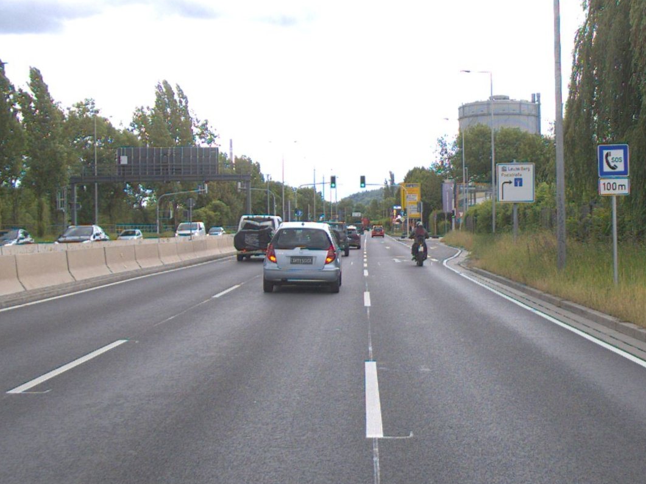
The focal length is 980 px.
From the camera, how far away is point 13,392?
927 cm

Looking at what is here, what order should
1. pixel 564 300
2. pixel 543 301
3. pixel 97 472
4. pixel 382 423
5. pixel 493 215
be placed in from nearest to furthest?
pixel 97 472 → pixel 382 423 → pixel 564 300 → pixel 543 301 → pixel 493 215

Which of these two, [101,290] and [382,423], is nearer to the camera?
[382,423]

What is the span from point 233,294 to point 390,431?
15094mm

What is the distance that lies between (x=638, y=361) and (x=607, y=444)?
455cm

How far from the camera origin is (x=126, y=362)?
1140cm

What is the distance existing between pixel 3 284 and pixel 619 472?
1634cm

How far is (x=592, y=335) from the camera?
13.9 m

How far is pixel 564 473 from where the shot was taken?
6182 millimetres

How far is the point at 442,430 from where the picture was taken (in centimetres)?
757

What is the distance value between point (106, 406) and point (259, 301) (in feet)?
39.3

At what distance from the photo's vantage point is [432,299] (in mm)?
21165

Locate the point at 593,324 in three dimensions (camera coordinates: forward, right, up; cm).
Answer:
(1543, 433, -127)

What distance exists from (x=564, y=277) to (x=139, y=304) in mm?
9283

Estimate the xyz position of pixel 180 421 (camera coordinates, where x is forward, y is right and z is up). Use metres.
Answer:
(8.02, -1.12, -1.36)

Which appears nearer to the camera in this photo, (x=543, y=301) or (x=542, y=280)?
(x=543, y=301)

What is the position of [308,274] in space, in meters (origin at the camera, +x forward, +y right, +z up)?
(21.85, -0.32, -0.68)

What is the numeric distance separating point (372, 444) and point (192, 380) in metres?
3.40

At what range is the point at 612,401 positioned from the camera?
8.61m

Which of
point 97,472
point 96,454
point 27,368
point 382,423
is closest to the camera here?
point 97,472

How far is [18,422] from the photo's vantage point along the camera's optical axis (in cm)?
806

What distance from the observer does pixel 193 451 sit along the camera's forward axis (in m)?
6.93

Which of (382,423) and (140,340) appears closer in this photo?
(382,423)
